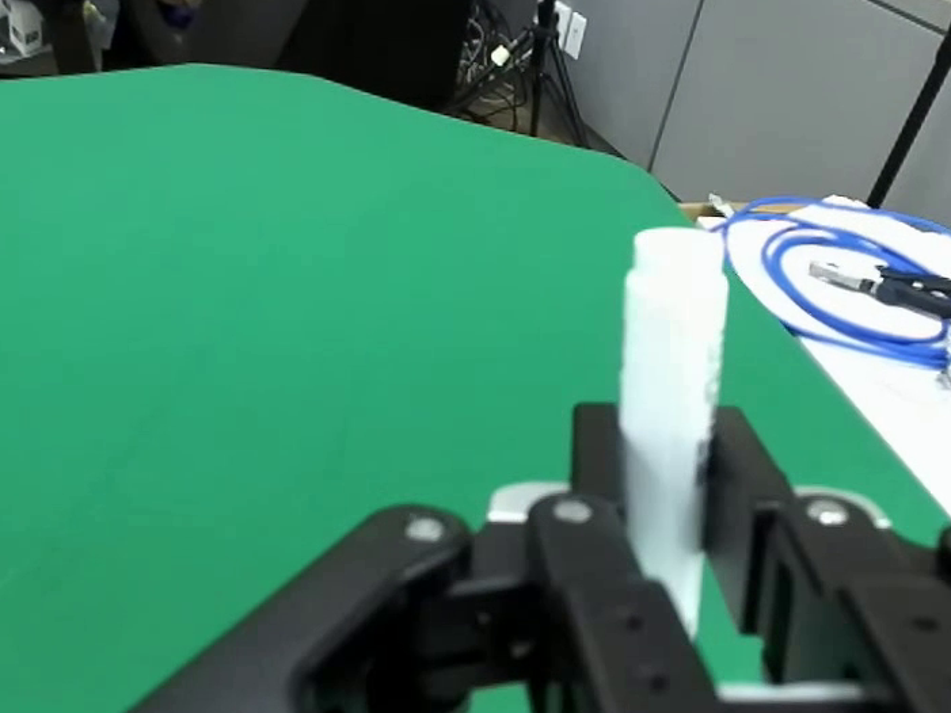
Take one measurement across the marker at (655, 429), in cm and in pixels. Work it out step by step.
Physical size ≈ 1.4 cm
Edges: (619, 426), (711, 434)
Apparent size = √((711 − 619)² + (434 − 426)²) = 92 px
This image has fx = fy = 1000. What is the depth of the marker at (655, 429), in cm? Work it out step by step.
Distance = focal length × physical size ÷ apparent size = 1000 × 1.4 ÷ 92 = 15.2 cm
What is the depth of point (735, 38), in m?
2.323
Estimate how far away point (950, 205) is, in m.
1.845
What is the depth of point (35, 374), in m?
0.509
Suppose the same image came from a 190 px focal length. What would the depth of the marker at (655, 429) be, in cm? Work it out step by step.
Distance = focal length × physical size ÷ apparent size = 190 × 1.4 ÷ 92 = 2.9 cm
